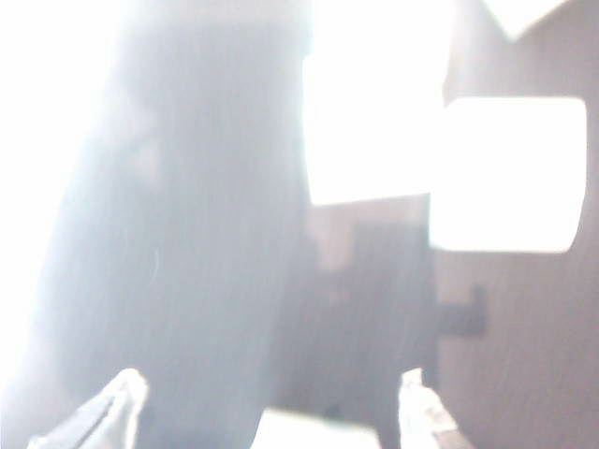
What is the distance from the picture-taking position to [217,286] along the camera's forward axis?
0.169 m

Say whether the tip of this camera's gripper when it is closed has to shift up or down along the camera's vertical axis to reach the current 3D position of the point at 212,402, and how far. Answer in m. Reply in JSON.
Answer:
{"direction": "down", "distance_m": 0.032}

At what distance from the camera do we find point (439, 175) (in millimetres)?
168

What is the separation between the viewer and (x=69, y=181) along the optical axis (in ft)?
0.560

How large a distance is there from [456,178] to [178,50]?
0.395 ft

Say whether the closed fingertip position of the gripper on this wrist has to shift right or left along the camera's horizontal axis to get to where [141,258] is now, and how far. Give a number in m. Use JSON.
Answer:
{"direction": "left", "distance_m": 0.057}

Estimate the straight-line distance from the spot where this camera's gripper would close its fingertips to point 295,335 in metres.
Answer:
0.075

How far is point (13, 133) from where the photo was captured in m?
0.171

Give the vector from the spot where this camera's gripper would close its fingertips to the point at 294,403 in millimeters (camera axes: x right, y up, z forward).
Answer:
(4, -33, 75)

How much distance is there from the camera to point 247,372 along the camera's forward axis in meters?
0.169

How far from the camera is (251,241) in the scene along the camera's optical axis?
16.9cm

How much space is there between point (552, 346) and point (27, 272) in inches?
8.36

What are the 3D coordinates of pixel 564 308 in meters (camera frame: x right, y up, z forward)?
(0.103, -0.033, 0.170)

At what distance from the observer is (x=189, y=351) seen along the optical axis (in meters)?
0.169

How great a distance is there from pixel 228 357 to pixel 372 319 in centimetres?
5.9

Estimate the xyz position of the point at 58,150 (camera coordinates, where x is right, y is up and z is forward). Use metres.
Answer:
(-0.100, 0.030, 0.171)

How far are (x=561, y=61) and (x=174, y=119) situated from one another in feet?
0.509

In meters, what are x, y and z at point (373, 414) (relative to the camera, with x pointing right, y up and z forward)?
(0.026, -0.075, 0.169)

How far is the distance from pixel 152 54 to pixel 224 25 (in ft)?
0.101

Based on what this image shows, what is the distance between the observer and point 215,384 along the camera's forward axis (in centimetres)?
16.9

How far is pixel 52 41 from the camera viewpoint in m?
0.171

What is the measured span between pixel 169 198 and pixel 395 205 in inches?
3.55
